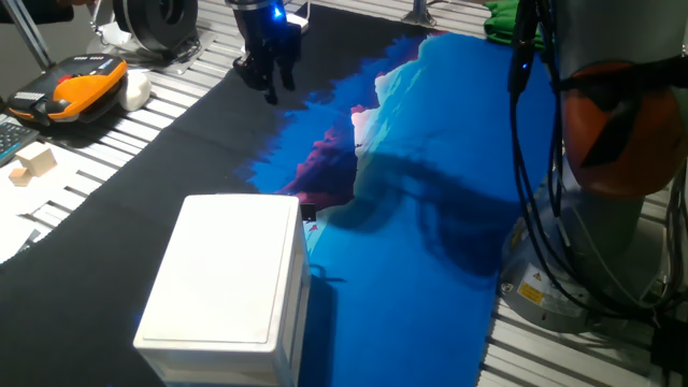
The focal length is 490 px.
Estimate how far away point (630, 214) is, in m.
0.522
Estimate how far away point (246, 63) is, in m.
0.727
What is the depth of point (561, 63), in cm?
51.3
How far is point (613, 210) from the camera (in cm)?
52.7
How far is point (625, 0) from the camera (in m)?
0.440
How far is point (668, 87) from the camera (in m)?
0.450
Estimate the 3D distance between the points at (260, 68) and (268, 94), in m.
0.044
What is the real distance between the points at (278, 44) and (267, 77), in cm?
5.4
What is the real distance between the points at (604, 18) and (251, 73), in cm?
47.5
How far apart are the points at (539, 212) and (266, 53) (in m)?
0.464
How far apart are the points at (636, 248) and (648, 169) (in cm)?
21.2
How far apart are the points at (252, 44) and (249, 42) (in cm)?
0.4
